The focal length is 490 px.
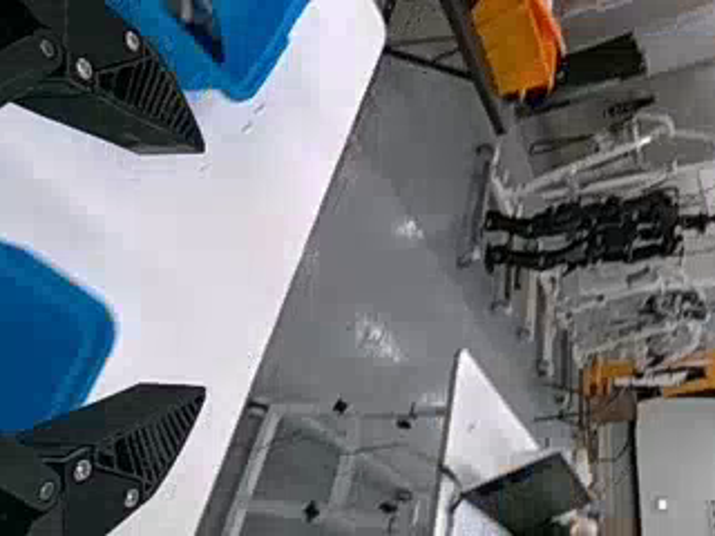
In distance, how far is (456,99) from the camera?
3.300 meters

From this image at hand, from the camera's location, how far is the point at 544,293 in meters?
4.430

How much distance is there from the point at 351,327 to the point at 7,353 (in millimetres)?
1733

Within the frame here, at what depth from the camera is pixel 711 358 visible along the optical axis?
16.828 ft

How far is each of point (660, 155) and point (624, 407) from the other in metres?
2.312

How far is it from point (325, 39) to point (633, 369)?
6.271 m

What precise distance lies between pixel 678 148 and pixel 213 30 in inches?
194.77

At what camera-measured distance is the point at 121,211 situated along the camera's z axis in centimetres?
39.8

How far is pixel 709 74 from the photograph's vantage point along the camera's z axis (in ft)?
13.023

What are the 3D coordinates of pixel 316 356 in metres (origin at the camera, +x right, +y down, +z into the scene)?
(-0.153, 0.330, 1.820)

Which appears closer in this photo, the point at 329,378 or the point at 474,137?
the point at 329,378

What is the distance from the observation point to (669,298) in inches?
140.49

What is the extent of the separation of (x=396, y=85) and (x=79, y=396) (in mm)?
2560

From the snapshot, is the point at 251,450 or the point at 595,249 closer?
the point at 251,450

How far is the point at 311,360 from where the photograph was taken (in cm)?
180.2

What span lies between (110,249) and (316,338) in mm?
1471

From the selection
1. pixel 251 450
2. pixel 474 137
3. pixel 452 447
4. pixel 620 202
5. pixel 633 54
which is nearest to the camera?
pixel 452 447

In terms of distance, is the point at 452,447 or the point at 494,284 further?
the point at 494,284

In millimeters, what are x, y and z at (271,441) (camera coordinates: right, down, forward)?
(-253, 512, 1440)

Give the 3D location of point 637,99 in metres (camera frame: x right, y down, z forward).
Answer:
(2.552, -1.537, 4.299)

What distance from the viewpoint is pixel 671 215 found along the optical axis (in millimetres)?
2647

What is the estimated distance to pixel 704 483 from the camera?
7.300 meters

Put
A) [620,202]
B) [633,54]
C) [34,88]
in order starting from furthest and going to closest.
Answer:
1. [633,54]
2. [620,202]
3. [34,88]
